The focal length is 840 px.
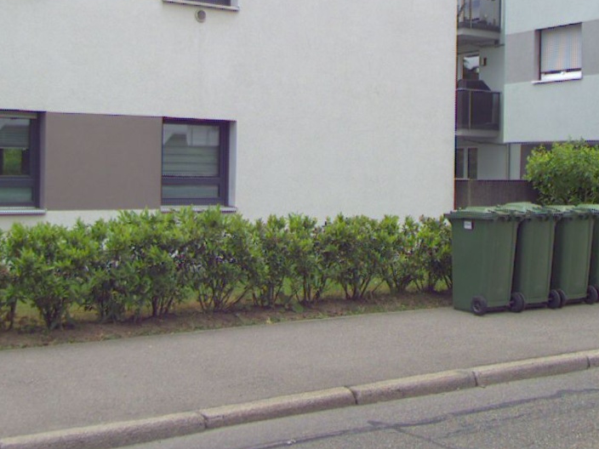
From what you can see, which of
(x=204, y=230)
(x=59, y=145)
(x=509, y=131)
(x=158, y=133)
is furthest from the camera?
(x=509, y=131)

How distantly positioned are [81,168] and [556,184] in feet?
30.3

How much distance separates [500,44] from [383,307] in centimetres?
1559

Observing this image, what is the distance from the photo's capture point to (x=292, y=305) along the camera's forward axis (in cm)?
852

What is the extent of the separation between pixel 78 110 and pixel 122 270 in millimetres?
4895

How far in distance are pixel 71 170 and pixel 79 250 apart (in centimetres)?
482

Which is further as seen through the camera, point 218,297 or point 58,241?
point 218,297

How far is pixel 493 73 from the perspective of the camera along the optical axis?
24803 millimetres

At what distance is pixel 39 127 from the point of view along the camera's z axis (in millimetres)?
11325

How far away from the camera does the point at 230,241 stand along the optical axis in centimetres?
798

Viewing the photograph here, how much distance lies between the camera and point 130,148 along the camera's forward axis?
1211cm

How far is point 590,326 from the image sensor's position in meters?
8.04

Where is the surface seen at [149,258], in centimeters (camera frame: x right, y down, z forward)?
(-138, 29, 760)

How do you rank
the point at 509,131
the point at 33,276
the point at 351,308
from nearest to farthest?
1. the point at 33,276
2. the point at 351,308
3. the point at 509,131

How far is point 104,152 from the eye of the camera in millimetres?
11883

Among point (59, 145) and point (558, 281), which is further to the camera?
point (59, 145)

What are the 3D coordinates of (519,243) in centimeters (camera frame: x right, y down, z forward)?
(231, 18, 910)

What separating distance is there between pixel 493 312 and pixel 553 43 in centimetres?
1465

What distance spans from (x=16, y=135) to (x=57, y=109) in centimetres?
69

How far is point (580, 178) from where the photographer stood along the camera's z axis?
16.2 metres

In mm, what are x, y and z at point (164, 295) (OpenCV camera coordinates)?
(-1342, 671, 8277)

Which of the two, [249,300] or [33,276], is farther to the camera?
[249,300]

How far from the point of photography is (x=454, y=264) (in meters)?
8.97
